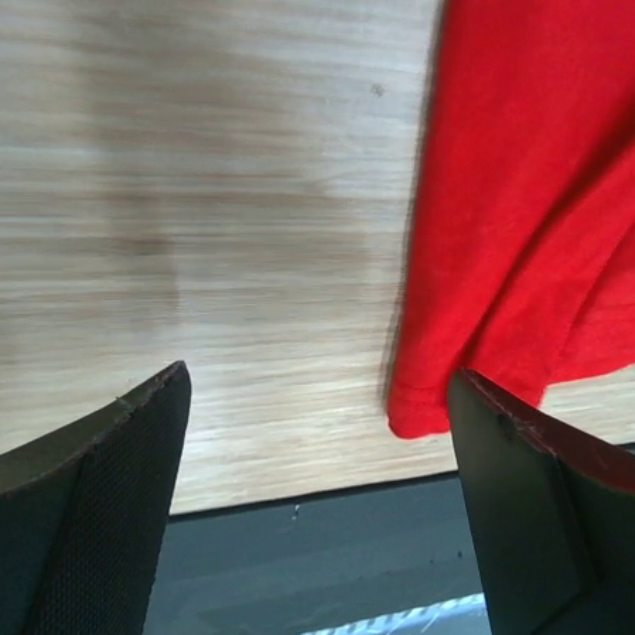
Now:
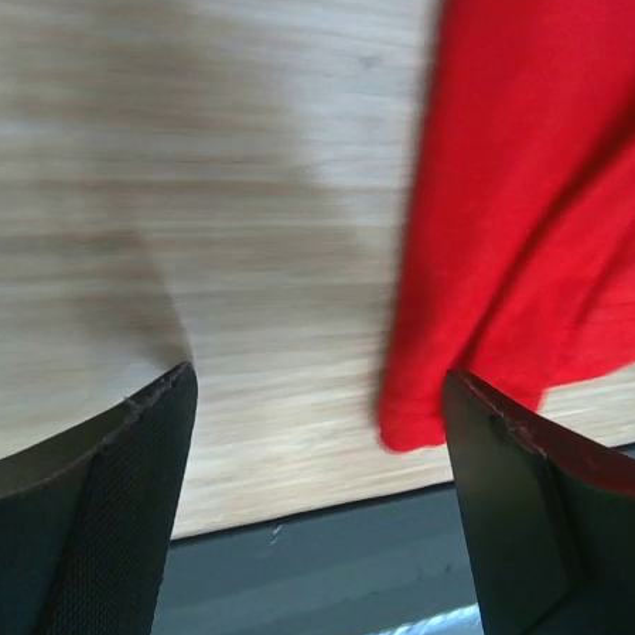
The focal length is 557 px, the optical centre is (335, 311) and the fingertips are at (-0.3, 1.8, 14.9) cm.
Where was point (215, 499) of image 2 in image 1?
[240, 475]
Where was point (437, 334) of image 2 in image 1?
[442, 330]
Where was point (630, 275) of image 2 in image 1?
[626, 278]
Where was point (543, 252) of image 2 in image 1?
[541, 256]
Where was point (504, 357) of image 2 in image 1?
[505, 352]
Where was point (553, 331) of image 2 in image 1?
[553, 329]
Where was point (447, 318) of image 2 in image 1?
[451, 316]
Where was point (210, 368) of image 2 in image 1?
[235, 356]
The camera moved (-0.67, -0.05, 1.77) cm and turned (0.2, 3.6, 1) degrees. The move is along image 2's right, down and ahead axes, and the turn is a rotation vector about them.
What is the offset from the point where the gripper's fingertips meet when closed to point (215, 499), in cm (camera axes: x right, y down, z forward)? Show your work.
Same point in image 1: (240, 475)
Lens distortion: small
Without the rotation = (240, 475) rotated by (-0.2, -3.6, -1) degrees = (206, 481)
Parallax in y = 481 - 499 = -18 px
Pixels from centre = 481 - 311 = 170 px
Depth = (focal length × move down - pixels from centre × move ahead) / parallax = (557 × (-0.05) - 170 × 1.77) / (-18) = (-27.85 - 300.9) / (-18) = -328.75 / (-18) = 18.3 cm
Right of the camera = (x - centre x) × depth / focal length = (215 - 335) × 18.3 / 557 = -3.9 cm
Down from the camera = (y - centre y) × depth / focal length = (499 - 311) × 18.3 / 557 = 6.2 cm
Offset = (right, down, depth) - fingertips = (-3.9, 6.2, 18.3) - (-0.3, 1.8, 14.9) = (-3.6, 4.4, 3.4) cm
Between the fingers? no
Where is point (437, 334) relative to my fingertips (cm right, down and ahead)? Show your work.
Same point in image 1: (442, 330)
Lens distortion: small
Without the rotation = (442, 330) rotated by (-0.2, -3.6, -1) degrees = (406, 330)
Parallax in x = 406 - 437 = -31 px
Pixels from centre = 406 - 335 = 71 px
Depth = (focal length × move right - pixels from centre × move ahead) / parallax = (557 × (-0.67) - 71 × 1.77) / (-31) = (-373.19 - 125.67) / (-31) = -498.86 / (-31) = 16.1 cm
Right of the camera = (x - centre x) × depth / focal length = (437 - 335) × 16.1 / 557 = 2.9 cm
Down from the camera = (y - centre y) × depth / focal length = (334 - 311) × 16.1 / 557 = 0.7 cm
Offset = (right, down, depth) - fingertips = (2.9, 0.7, 16.1) - (-0.3, 1.8, 14.9) = (3.2, -1.1, 1.2) cm
Between the fingers? no
